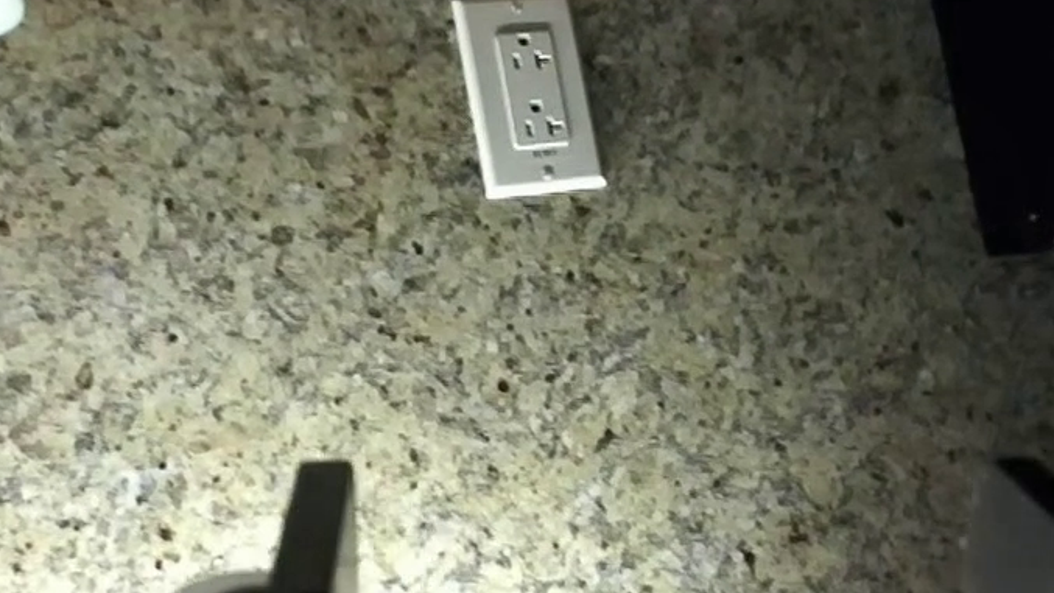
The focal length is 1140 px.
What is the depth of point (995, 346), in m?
0.69
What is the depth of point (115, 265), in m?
0.58
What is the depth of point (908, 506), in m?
0.67
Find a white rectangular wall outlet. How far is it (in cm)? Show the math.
Position in the image: (514, 31)
Endpoints: (470, 105), (582, 84)
Size in pixels = sqrt((582 - 470)^2 + (105 - 84)^2) = 114 px
True size ≈ 6.6 cm
Distance = focal length * true size / size in pixels = 1140 * 6.6 / 114 = 66.0 cm
